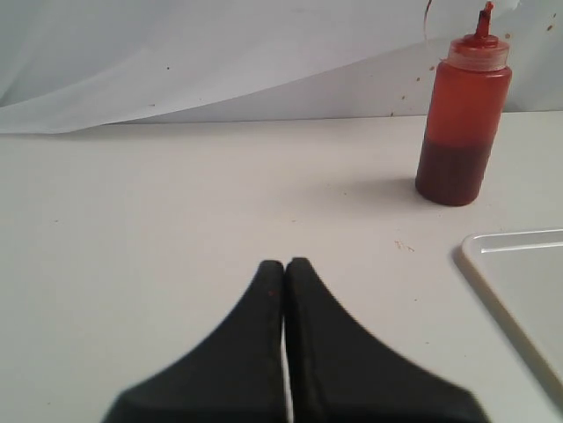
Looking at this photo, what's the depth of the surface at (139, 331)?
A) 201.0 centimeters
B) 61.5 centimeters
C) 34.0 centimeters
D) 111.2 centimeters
C) 34.0 centimeters
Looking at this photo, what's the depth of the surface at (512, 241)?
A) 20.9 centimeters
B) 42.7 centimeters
B) 42.7 centimeters
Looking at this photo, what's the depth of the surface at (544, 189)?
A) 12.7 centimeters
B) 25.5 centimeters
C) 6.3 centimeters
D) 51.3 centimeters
D) 51.3 centimeters
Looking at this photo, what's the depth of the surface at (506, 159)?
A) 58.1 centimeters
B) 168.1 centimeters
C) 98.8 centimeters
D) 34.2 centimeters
A) 58.1 centimeters
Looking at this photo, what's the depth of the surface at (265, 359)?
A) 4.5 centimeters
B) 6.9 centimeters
B) 6.9 centimeters
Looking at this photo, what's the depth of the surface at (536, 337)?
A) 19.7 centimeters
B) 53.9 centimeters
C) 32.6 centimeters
C) 32.6 centimeters
